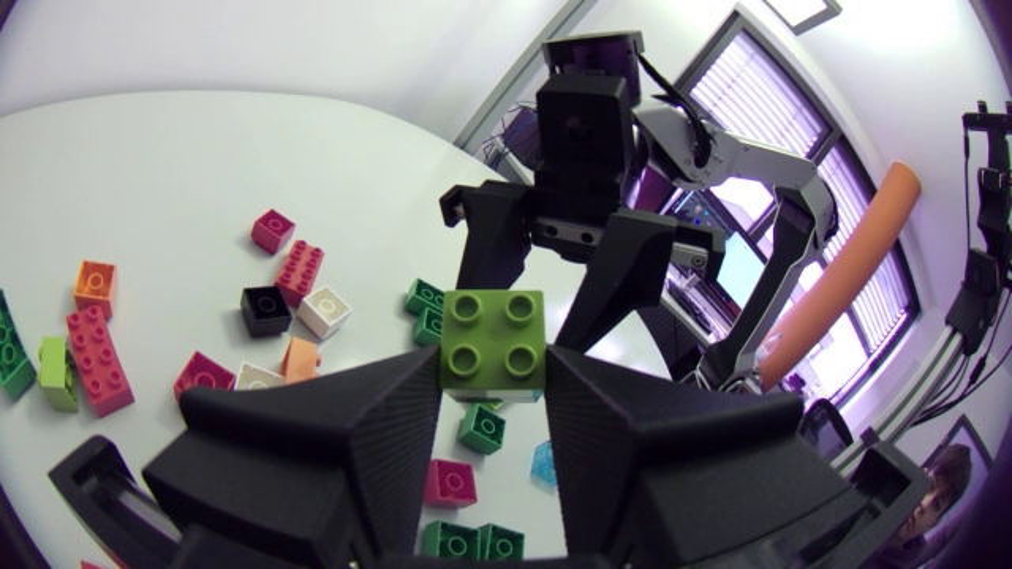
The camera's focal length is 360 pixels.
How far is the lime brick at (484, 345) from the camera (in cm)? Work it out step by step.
Real span: about 3.1 cm
Endpoints: (440, 345), (544, 345)
Apparent span = 544 - 440 = 104 px
Depth = focal length * real span / apparent span = 360 * 3.1 / 104 = 10.7 cm
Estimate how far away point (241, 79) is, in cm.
45.6
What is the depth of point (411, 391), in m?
0.074
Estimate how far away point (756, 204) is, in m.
1.975
